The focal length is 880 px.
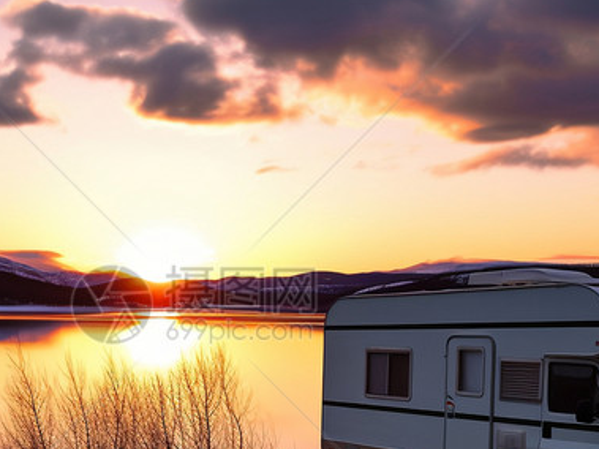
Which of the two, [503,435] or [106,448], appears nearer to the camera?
[503,435]

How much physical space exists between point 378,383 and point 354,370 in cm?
69

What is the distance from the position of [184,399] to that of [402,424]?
1477cm

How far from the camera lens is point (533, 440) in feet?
41.3

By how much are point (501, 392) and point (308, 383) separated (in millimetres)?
42155

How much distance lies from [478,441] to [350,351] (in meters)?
3.46

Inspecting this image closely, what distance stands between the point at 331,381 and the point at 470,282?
3.48m

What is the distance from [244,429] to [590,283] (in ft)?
67.5

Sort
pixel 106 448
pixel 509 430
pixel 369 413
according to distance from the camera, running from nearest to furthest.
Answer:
pixel 509 430
pixel 369 413
pixel 106 448

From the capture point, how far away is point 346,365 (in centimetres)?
1625

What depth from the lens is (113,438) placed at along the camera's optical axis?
2512 centimetres

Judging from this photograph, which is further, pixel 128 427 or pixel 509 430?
pixel 128 427

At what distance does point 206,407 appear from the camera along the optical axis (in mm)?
27132

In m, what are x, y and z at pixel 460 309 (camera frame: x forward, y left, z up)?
(14.10, -2.50, -1.35)

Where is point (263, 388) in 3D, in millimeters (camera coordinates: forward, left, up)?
(51280, 2146, -9672)

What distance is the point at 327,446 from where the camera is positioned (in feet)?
53.9

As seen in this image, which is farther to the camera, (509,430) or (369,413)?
(369,413)

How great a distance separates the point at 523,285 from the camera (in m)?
13.6

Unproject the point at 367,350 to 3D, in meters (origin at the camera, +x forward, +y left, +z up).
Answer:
(15.80, -1.20, -2.26)

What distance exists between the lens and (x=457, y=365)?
551 inches

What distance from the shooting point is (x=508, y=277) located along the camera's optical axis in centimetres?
1421

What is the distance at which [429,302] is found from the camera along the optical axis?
14.7 meters

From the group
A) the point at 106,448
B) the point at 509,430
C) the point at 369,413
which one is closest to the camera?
the point at 509,430
